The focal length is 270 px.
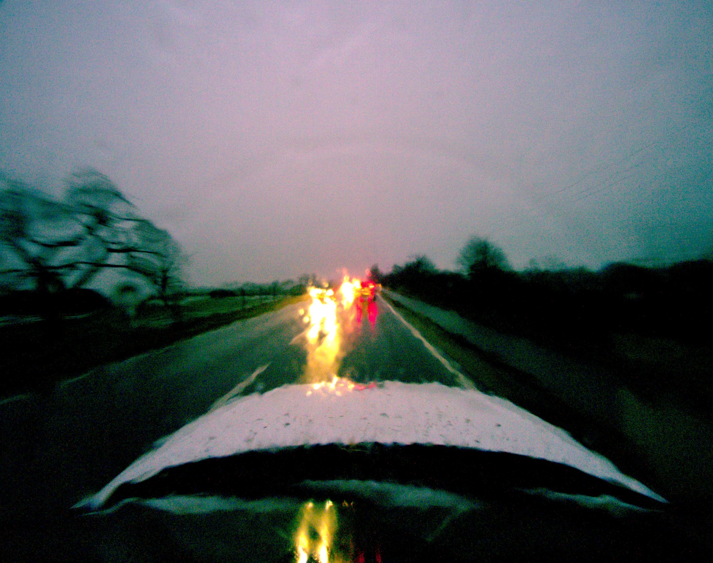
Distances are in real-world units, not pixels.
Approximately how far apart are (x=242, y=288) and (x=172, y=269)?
733 inches

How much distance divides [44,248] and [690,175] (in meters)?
24.5

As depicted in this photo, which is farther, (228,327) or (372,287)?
(372,287)

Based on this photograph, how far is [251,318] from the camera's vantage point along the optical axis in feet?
42.7

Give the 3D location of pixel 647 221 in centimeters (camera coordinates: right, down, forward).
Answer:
(612, -123, 570)

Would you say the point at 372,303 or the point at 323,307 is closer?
the point at 372,303

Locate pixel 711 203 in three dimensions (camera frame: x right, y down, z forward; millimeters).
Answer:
(7030, -1513, 5364)

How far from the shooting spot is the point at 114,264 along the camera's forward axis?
14.9 metres

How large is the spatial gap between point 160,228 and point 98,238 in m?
2.90

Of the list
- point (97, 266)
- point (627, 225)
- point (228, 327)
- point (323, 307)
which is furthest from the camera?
point (323, 307)

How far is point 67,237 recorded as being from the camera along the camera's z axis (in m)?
15.7

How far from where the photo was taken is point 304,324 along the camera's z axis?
29.3ft

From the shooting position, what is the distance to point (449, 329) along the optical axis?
8.59 meters

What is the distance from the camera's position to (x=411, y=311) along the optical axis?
14.2m

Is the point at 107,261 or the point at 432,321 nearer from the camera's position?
the point at 432,321

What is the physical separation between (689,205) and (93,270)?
22.7 m

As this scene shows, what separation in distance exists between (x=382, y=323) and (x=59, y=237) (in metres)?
17.8

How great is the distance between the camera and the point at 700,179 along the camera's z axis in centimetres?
570

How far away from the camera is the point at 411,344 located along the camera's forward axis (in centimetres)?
634

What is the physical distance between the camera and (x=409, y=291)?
3562 cm

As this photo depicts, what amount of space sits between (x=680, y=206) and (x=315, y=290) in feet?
74.8

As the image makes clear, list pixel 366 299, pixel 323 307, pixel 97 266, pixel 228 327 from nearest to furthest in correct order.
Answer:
pixel 228 327 → pixel 97 266 → pixel 366 299 → pixel 323 307

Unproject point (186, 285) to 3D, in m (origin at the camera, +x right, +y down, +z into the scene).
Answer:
(-11.59, 0.38, 17.71)
